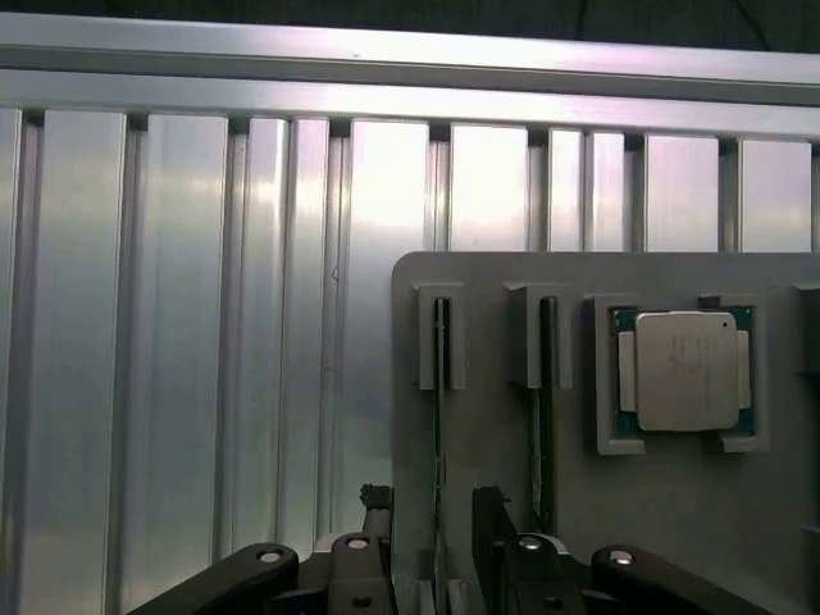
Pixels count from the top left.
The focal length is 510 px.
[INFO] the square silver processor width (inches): 1.5
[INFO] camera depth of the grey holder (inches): 7.6
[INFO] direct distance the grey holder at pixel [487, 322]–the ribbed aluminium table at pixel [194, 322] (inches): 4.5
